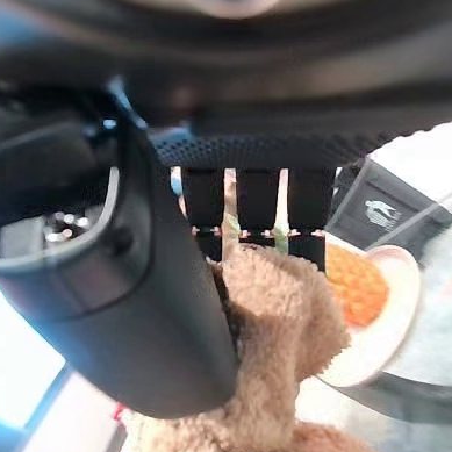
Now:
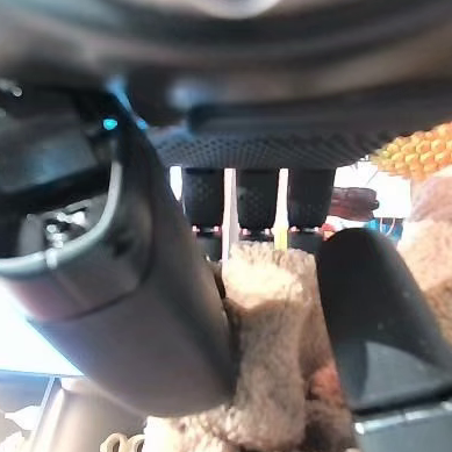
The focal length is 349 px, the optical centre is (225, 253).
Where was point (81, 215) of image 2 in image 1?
moved
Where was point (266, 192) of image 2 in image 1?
on the gripper
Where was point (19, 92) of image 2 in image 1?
moved
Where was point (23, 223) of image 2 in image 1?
moved
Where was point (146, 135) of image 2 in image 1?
on the gripper
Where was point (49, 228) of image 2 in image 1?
moved
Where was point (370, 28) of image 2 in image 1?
on the gripper
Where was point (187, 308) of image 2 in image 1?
on the gripper
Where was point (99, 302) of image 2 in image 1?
on the gripper
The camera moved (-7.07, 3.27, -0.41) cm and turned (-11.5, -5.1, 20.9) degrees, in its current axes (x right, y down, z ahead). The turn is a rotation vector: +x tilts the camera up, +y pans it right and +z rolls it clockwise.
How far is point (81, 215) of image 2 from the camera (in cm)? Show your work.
Same point in image 1: it moved, so can't triangulate
Estimated depth: about 6.2 cm
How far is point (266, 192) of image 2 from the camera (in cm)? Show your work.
Same point in image 1: it moves with the camera, so can't triangulate
Estimated depth: about 13.3 cm
